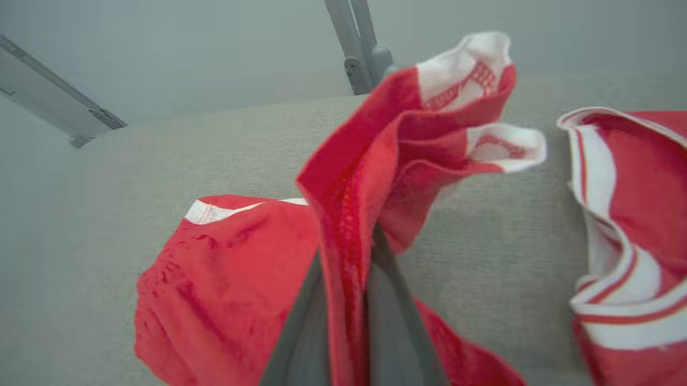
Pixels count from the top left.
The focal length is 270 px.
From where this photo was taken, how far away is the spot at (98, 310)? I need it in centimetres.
Roughly 25.4 centimetres from the viewpoint.

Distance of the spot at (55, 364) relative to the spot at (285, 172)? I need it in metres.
They're about 0.300 metres apart.

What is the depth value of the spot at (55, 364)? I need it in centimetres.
Close to 24.3 centimetres.

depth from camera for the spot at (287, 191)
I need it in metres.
0.243 metres.

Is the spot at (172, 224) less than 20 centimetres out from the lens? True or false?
false

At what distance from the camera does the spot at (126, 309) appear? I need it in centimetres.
The depth is 23.9 centimetres.

